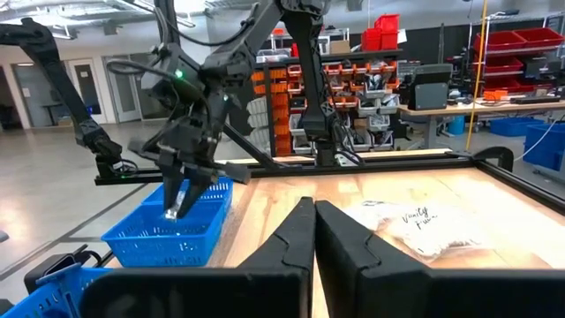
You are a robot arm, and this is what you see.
Range to the spot at pixel x=64, y=259? I need it in centimetres. Tell me briefly.
35.8 centimetres or so.
Work out how far the spot at pixel x=202, y=173 is from the camera's viewpoint. I need it in centimetres. Tell me briefly.
40.9 centimetres from the camera.
Say whether the spot at pixel x=460, y=292 sits closer to the lens than the spot at pixel x=372, y=217 does. (yes/no)
Yes.
how far is it the spot at pixel x=479, y=136 to the spot at pixel x=36, y=122
I need it in centimetres. Tell me briefly.
Looks like 697.1 centimetres.
please estimate depth for the spot at pixel x=479, y=136
I need it in centimetres. Tell me briefly.
Somewhere near 338.5 centimetres.
How far is the spot at pixel x=64, y=259 away from the spot at pixel x=372, y=217? I need it in centimetres. Tell me briefly.
Roughly 45.8 centimetres in a straight line.
